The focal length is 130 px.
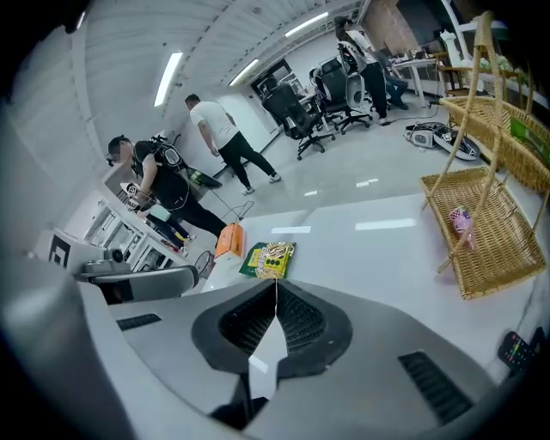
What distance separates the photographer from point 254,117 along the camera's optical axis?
418.9cm

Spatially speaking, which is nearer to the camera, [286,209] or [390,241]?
[390,241]

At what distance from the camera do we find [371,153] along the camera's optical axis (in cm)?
106.6

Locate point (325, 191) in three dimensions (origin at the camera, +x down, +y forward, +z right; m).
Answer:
(-0.219, 1.127, 0.434)

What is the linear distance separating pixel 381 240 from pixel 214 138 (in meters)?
1.78

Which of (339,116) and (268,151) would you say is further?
(268,151)

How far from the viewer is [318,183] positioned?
4.133 feet

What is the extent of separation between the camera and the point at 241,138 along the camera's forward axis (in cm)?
150.1

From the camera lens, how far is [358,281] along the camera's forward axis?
21.2cm

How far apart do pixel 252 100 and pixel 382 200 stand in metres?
6.17

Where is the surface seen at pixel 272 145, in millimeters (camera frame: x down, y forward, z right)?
(-2249, 3894, -147)

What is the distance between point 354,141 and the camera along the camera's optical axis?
138.6cm

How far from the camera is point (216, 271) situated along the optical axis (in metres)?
0.47

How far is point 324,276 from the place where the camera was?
26.0cm

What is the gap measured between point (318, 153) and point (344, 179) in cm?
83.0

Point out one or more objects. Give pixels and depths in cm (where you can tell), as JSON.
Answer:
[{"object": "orange box", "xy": [228, 241], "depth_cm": 43.6}, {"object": "wicker basket", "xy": [486, 226]}, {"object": "green-and-yellow snack packet", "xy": [270, 257], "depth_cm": 35.9}]

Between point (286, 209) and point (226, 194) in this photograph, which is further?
point (226, 194)

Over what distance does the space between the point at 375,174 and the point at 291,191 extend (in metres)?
0.86
